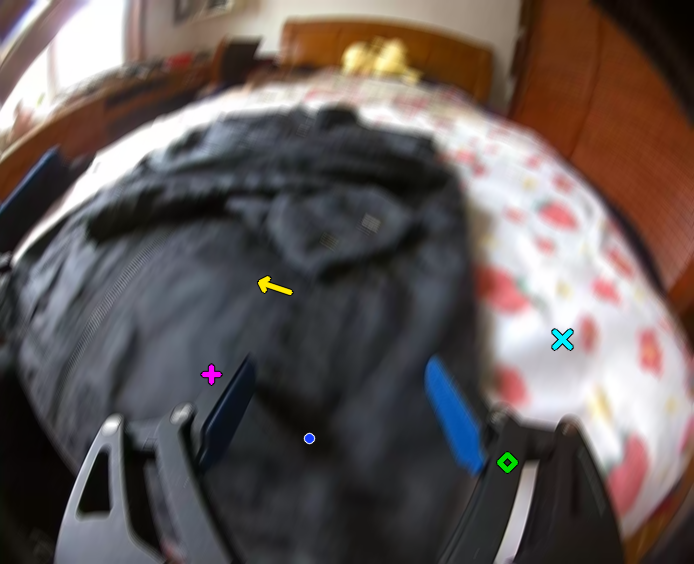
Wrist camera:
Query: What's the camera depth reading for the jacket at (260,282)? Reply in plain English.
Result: In this image, the depth of the jacket at (260,282) is roughly 0.166 m.
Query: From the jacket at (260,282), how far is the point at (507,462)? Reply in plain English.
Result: As the crow flies, the jacket at (260,282) to the point at (507,462) is 0.159 m.
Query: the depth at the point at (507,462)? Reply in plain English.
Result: The range from the camera to the point at (507,462) is 0.046 m.
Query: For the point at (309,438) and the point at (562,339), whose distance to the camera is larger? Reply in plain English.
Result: Comparing the point at (562,339) and the point at (309,438), the more distant object is the point at (562,339).
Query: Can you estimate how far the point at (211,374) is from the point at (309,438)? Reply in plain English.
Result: The point at (211,374) lies at a distance from the point at (309,438) of about 0.056 m.
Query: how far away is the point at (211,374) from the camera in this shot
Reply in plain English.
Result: In this image, the depth of the point at (211,374) is roughly 0.115 m.
